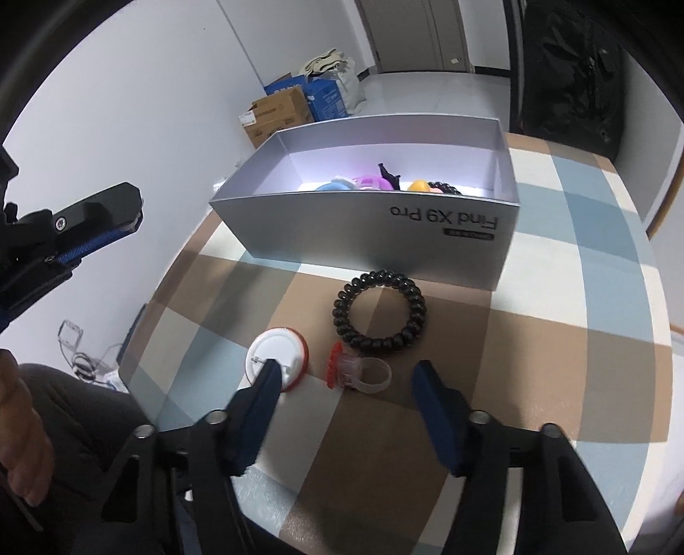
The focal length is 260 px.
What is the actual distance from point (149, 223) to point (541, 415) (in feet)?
3.615

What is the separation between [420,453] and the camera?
0.336 feet

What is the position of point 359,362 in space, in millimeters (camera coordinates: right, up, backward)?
(5, -32, -125)

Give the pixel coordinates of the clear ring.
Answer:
(364,374)

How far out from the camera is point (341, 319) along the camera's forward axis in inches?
5.69

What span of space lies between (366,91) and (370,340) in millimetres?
2081

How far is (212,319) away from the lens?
0.181 metres

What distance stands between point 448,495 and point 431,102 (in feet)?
5.569

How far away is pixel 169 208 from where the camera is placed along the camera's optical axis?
799mm

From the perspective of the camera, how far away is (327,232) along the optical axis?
0.142m

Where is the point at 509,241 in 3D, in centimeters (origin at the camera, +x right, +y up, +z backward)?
(7.0, 2.4, -9.9)

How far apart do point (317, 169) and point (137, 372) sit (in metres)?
0.252

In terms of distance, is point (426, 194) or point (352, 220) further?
point (352, 220)

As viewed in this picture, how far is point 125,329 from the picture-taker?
0.711 meters

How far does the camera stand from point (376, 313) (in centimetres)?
14.8

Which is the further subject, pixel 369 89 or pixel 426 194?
pixel 369 89

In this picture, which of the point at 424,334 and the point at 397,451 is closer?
the point at 397,451

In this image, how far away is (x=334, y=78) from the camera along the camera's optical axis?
103.3 cm
